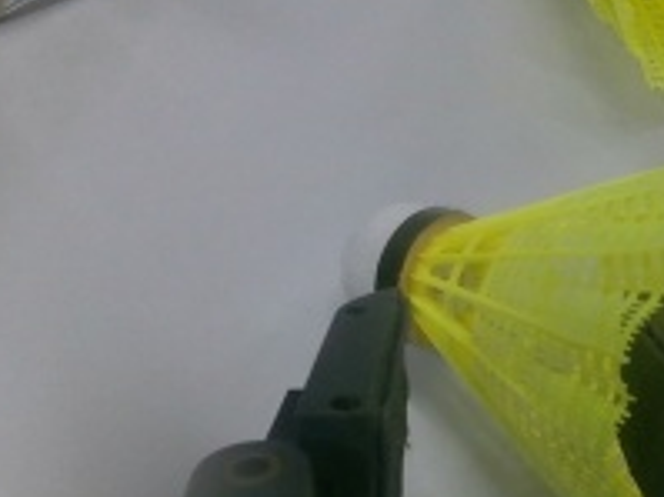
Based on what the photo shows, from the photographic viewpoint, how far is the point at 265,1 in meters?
0.244

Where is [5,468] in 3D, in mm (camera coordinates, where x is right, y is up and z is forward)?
(-65, -45, 155)

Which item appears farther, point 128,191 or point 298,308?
point 128,191

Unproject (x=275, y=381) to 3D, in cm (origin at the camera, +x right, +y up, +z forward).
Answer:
(-1.1, -2.8, 15.1)

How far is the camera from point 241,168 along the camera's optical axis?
7.71 inches

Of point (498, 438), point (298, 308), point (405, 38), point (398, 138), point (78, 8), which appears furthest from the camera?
point (78, 8)

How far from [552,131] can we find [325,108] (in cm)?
6.2

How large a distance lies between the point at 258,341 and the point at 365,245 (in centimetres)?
4.2

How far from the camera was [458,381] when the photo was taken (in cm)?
13.9

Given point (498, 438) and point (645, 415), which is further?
point (498, 438)

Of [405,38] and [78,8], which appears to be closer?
[405,38]

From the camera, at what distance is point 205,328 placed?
0.165 meters

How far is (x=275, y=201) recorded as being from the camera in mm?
185

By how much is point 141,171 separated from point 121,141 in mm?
16

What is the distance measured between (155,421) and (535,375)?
8.8cm

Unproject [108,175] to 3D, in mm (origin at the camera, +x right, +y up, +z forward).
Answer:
(-58, 19, 208)

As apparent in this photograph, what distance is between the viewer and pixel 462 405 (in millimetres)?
136

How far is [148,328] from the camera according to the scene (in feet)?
0.555

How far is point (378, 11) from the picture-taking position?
22.6cm

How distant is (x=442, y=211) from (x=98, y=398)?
0.087 metres

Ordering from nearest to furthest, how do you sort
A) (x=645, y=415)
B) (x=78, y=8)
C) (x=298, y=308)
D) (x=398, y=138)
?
(x=645, y=415)
(x=298, y=308)
(x=398, y=138)
(x=78, y=8)

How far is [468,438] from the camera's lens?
131 mm
